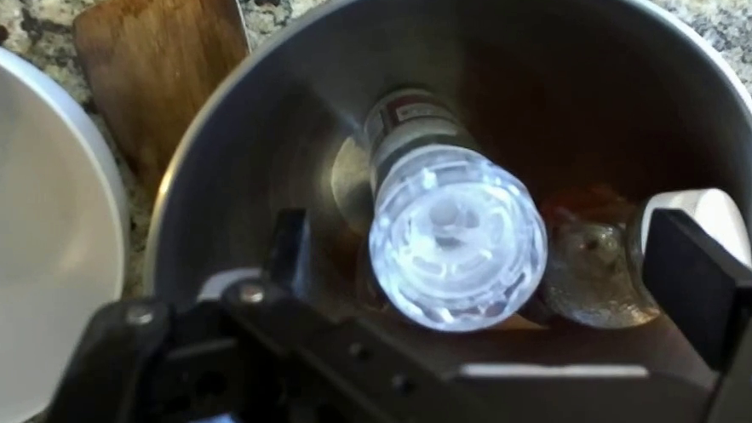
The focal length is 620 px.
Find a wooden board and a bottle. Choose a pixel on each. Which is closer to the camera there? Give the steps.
Wooden board: pixel (158, 38), depth ≈ 26.8 cm
Bottle: pixel (457, 232), depth ≈ 19.3 cm
Depths: 19.3 < 26.8
Closer: bottle
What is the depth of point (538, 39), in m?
0.227
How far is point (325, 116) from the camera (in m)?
0.279
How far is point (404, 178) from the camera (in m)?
0.176
